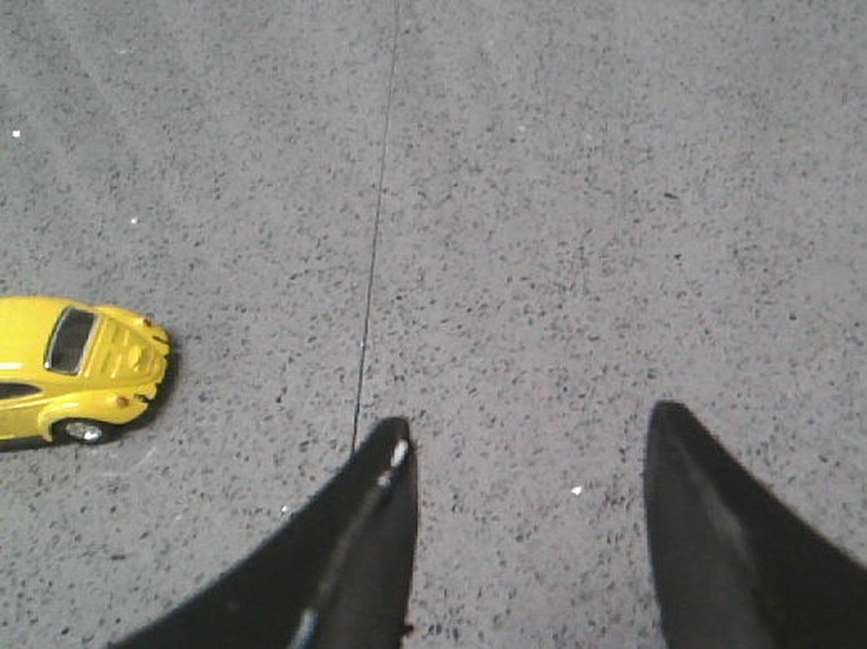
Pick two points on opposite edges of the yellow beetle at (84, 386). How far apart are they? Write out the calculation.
Physical span ≈ 4.8 cm
Endpoints: (84, 303), (84, 441)
Span in the image = 441 - 303 = 138 px
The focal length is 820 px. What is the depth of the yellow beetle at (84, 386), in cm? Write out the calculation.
Distance from the camera = focal length * physical span / span in the image = 820 * 4.8 / 138 = 28.5 cm
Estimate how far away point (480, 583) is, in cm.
24.0
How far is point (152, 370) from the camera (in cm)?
29.2
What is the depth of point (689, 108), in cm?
37.4
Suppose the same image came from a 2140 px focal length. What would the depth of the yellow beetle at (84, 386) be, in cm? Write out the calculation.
Distance from the camera = focal length * physical span / span in the image = 2140 * 4.8 / 138 = 74.4 cm
